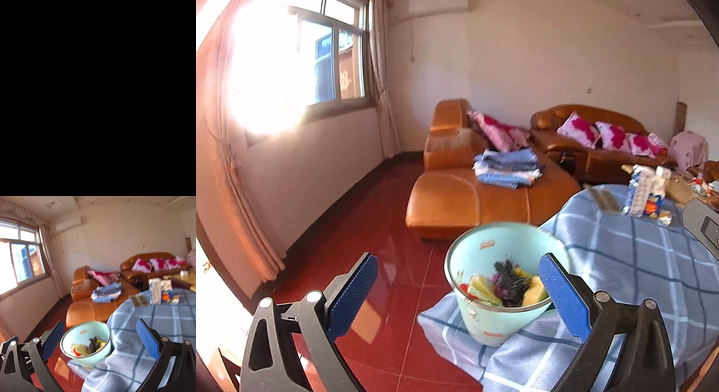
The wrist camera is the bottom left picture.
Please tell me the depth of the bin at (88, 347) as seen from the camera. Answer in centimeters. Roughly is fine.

43 centimeters

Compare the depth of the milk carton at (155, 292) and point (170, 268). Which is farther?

Point (170, 268)

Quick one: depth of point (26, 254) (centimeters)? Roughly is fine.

153 centimeters

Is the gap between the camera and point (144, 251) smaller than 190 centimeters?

No

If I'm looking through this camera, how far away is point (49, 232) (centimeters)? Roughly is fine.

233 centimeters

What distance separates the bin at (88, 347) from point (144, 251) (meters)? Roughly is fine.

3.08 meters

